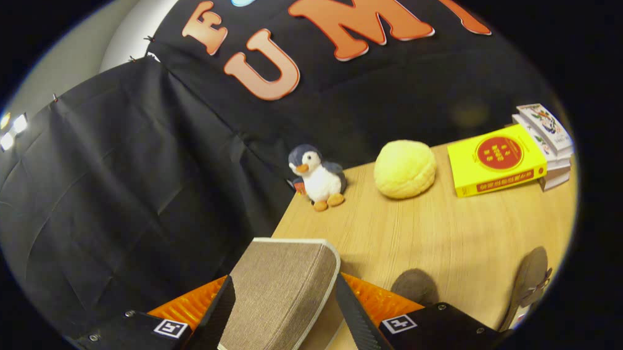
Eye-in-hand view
Input: Between the box lid at 279,301 and pixel 366,105, how far is it, in cm?
Output: 67.8 cm
Input: Which of the box lid at 279,301 and pixel 115,177 is at the greater distance from the camera?
Output: pixel 115,177
Input: Tell me the distance from the viewpoint to pixel 366,105. Answer in cm.
Output: 64.5 cm
Input: From where the camera is, is pixel 404,241 the more distant one compared to pixel 192,58?
Output: no
Input: Camera-to-pixel 234,235 range, in cm?
Output: 88.9 cm
Input: Please estimate how far pixel 170,220 lies from pixel 192,58. Answer in cm.
Output: 92.8 cm
Input: Quick check: how far is pixel 398,192 from pixel 234,235, in cm?
Output: 77.6 cm
